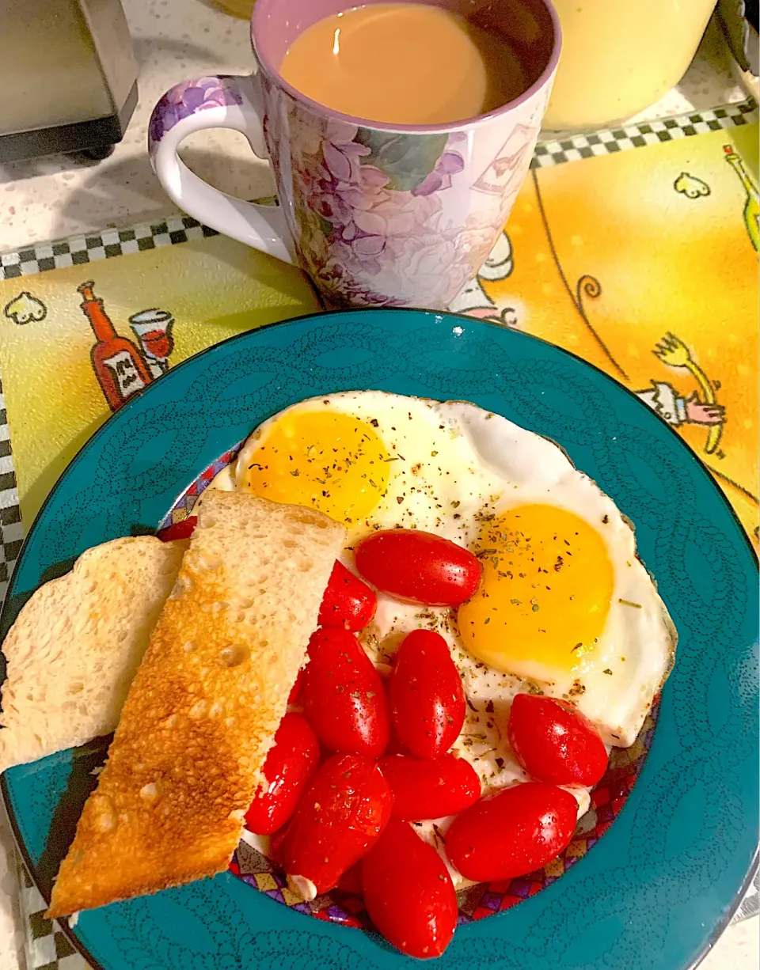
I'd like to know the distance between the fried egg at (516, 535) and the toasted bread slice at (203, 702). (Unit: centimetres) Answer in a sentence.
The vector from the fried egg at (516, 535) to the toasted bread slice at (203, 702) has a length of 11 centimetres.
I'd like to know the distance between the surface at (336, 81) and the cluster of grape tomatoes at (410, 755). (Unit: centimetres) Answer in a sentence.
The vector from the surface at (336, 81) to the cluster of grape tomatoes at (410, 755) has a length of 21 centimetres.
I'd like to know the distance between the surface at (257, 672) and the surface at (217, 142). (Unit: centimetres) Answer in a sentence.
The vector from the surface at (257, 672) to the surface at (217, 142) has a length of 26 centimetres.
